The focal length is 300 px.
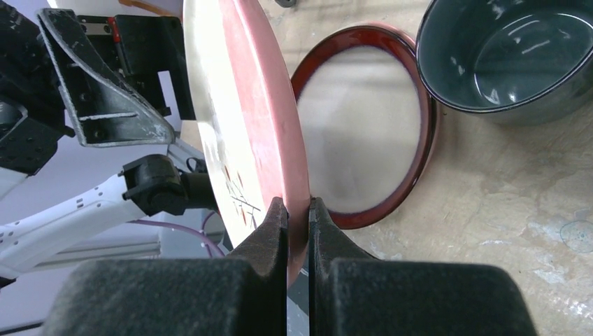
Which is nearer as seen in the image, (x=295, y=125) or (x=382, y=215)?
(x=295, y=125)

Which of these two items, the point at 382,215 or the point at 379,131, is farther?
the point at 379,131

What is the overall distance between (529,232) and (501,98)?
0.100m

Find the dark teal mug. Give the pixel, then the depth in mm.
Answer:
(503, 56), 222 mm

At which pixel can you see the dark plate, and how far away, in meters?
(363,126), 0.308 meters

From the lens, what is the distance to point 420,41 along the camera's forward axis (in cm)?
18.8

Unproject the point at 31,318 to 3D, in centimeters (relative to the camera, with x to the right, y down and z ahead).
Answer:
(-63.2, 33.7, 70.1)

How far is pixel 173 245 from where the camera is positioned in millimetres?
728

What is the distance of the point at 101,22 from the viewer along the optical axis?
25.0cm

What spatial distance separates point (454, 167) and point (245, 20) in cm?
21.3

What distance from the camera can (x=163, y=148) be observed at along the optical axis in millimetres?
763

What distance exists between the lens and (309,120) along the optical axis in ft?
1.181

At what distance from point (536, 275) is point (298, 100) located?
0.286 meters

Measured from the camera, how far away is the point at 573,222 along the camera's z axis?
0.198m

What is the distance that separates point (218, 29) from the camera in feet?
0.594

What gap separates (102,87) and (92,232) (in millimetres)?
301

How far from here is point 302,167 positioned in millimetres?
116

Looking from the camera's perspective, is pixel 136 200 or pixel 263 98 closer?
pixel 263 98

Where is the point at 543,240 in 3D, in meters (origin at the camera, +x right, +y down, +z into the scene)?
(0.168, 0.047, 0.209)
